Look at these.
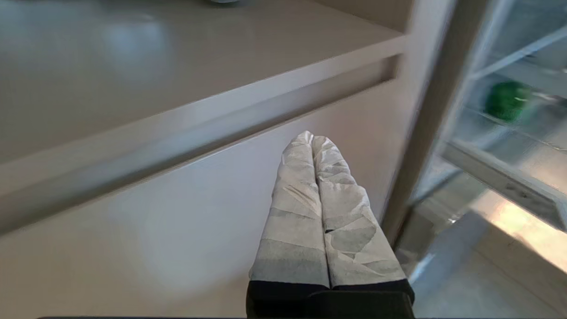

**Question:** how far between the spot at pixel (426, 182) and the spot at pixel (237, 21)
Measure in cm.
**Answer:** about 41.3 centimetres

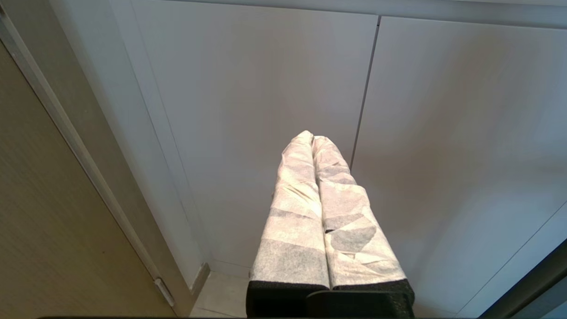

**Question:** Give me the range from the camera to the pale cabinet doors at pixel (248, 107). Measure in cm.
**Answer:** about 65.2 centimetres

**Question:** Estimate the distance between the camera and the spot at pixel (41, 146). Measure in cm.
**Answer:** about 51.5 centimetres

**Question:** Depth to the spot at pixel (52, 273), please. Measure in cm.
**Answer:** about 58.7 centimetres

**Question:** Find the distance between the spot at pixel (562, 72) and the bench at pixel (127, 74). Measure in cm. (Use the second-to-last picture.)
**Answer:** about 90.4 centimetres

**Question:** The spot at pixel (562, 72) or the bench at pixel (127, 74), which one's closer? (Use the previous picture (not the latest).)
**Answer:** the bench at pixel (127, 74)

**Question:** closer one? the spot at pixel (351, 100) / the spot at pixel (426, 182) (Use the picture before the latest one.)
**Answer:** the spot at pixel (351, 100)

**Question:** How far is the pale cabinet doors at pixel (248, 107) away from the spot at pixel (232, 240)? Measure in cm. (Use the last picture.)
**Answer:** about 57.0 centimetres

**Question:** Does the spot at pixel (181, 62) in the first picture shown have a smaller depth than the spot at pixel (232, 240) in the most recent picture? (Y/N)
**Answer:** Y

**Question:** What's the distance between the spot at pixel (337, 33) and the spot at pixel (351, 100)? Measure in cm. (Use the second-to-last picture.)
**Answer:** about 6.7 centimetres

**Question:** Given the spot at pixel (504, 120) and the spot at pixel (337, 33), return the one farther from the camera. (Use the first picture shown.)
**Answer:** the spot at pixel (504, 120)

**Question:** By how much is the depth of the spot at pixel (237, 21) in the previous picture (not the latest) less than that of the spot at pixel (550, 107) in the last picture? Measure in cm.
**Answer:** 19.8 centimetres

